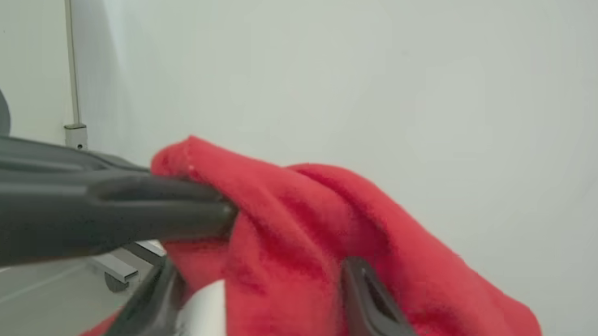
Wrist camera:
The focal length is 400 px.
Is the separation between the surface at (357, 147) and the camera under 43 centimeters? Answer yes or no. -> no
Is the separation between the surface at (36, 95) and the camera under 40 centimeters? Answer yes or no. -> no
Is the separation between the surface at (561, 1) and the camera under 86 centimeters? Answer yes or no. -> yes
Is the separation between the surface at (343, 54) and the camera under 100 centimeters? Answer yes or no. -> yes
